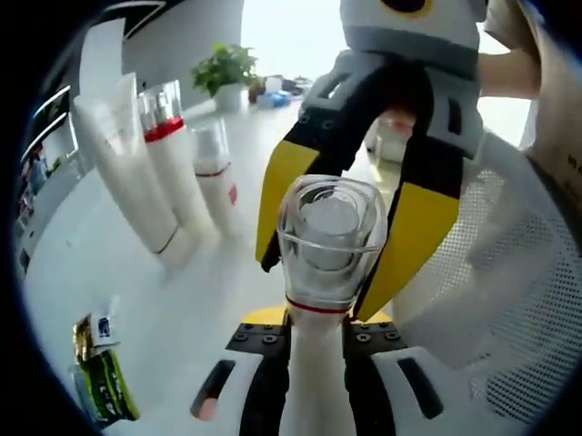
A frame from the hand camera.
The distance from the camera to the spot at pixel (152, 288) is 141 millimeters.
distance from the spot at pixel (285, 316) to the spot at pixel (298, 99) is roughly 1016 millimeters
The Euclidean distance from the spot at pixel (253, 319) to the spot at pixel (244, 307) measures 57 millimeters.
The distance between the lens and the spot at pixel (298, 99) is 843 millimeters.
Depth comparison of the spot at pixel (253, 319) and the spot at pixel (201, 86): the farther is the spot at pixel (201, 86).
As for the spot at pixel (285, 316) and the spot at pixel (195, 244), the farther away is the spot at pixel (195, 244).
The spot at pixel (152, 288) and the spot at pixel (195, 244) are 72 millimeters apart.
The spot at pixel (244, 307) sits 143 millimeters from the camera.
